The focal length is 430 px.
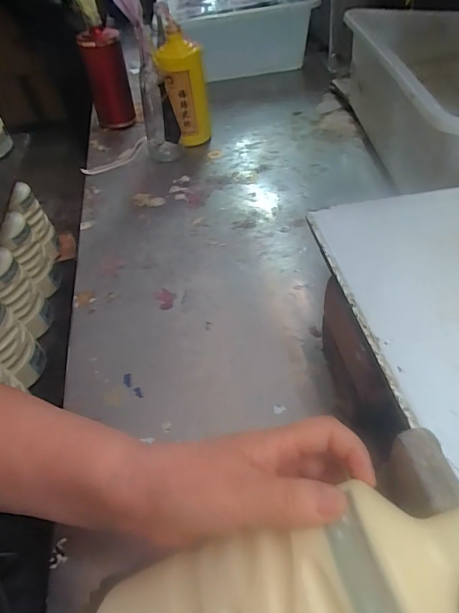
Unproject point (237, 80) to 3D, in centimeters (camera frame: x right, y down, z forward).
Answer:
(2.0, -52.9, 101.4)

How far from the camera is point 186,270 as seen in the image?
1.963 feet

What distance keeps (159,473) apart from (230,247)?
0.427 m

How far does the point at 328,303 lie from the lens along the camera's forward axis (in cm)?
43.5

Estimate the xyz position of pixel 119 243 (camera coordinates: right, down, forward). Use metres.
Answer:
(-0.164, -0.095, 0.648)

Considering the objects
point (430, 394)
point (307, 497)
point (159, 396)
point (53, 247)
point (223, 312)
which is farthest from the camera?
point (53, 247)

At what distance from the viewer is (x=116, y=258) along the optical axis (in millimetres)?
624

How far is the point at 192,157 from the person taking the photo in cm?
81.6

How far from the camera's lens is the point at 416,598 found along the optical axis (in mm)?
199

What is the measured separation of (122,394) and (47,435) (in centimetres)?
17.9

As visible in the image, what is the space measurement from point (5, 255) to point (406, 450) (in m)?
0.750

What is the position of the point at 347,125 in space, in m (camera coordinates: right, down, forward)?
(0.236, -0.361, 0.862)

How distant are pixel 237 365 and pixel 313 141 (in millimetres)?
534

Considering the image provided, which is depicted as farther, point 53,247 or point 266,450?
point 53,247

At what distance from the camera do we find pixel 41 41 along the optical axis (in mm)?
1299

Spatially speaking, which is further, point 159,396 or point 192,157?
point 192,157

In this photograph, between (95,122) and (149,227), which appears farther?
(95,122)

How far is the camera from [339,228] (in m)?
0.448

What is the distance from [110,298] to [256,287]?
193 mm

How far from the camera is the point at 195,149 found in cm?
83.7

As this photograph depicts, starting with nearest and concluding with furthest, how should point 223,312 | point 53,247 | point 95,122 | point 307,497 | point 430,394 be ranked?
point 307,497 < point 430,394 < point 223,312 < point 95,122 < point 53,247

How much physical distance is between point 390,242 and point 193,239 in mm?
313

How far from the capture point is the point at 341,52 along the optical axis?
0.928 metres
